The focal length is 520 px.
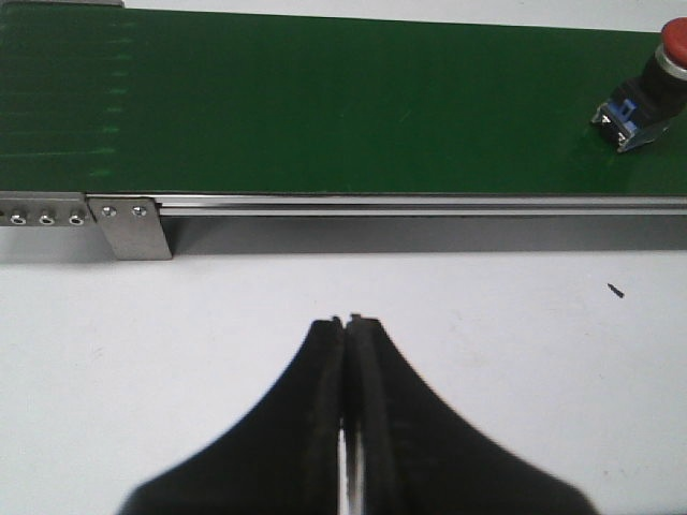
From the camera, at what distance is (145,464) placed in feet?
0.919

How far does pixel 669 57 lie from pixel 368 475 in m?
0.306

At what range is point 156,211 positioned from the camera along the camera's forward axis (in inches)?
11.52

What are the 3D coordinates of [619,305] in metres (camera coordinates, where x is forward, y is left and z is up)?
(0.363, -0.188, -0.049)

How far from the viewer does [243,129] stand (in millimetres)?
313

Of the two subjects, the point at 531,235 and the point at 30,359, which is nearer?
the point at 30,359

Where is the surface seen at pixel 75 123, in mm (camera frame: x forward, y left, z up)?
(301, 152, 62)

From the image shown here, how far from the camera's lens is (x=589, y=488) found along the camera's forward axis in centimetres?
30.1

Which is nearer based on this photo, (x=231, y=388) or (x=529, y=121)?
(x=231, y=388)

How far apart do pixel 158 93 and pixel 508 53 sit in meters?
0.238

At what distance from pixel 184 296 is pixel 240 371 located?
60 mm

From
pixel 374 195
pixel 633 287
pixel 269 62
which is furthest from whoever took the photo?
pixel 633 287

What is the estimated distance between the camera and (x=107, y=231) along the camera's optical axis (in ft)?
0.995

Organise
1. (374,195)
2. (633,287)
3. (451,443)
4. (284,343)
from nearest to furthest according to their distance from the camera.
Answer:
(451,443), (374,195), (284,343), (633,287)

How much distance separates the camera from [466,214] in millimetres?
322

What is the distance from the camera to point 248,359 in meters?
0.314

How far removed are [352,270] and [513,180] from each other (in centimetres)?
11.7

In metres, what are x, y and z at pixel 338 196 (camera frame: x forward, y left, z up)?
(0.297, 0.003, 0.021)

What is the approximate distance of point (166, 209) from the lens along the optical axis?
11.55 inches

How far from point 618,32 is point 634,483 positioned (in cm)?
31.1

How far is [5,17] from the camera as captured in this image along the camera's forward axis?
0.336 m

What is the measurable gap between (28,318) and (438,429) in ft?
1.023

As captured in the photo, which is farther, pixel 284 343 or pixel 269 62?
pixel 269 62
